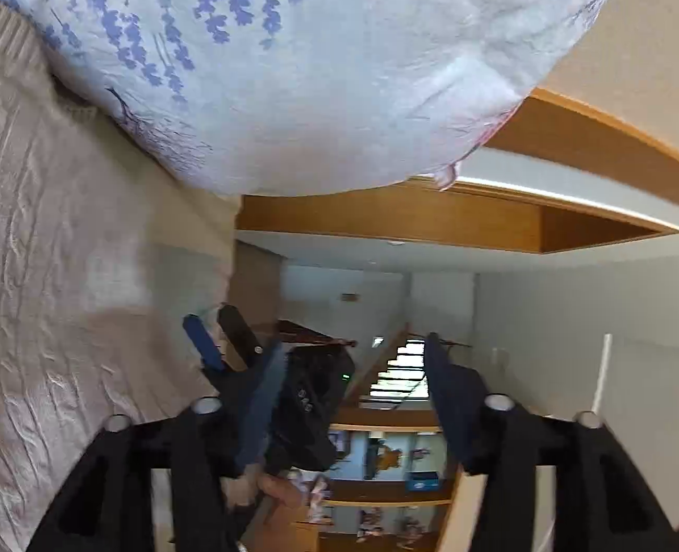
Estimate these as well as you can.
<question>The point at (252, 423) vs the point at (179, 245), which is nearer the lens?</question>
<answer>point at (252, 423)</answer>
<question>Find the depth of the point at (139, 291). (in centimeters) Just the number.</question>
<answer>24.9</answer>
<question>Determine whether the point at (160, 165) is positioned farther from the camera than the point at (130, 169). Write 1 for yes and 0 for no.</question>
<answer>1</answer>
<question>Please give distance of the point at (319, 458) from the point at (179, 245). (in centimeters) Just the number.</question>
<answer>25.8</answer>
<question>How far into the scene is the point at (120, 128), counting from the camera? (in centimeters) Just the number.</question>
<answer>18.9</answer>
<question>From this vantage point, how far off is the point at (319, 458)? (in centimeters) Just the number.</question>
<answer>24.8</answer>
